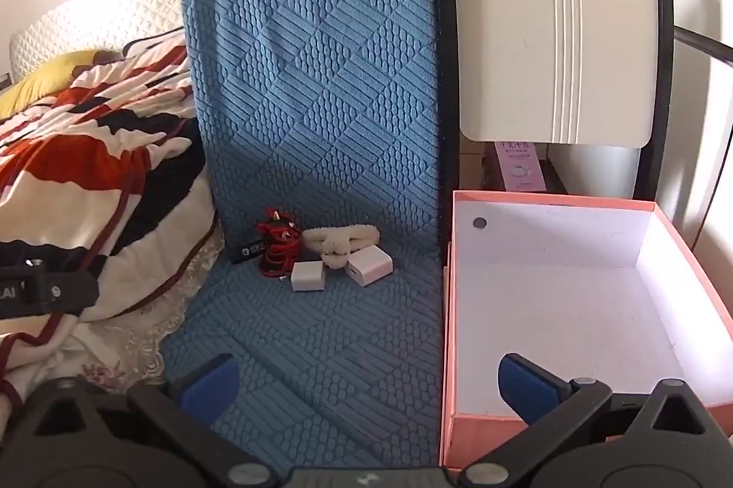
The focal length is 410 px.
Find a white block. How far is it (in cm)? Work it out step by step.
Location: (370, 264)
Edges: (348, 274), (388, 255)
Size in pixels = sqrt((388 - 348)**2 + (274 - 255)**2) = 44 px
Actual size ~ 6.1 cm
Distance from the camera = focal length * actual size / size in pixels = 410 * 6.1 / 44 = 56.8 cm
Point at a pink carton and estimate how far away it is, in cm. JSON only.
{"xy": [585, 286], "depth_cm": 50.9}
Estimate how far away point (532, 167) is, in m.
1.303
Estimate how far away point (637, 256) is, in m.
0.515
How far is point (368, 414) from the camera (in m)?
0.393
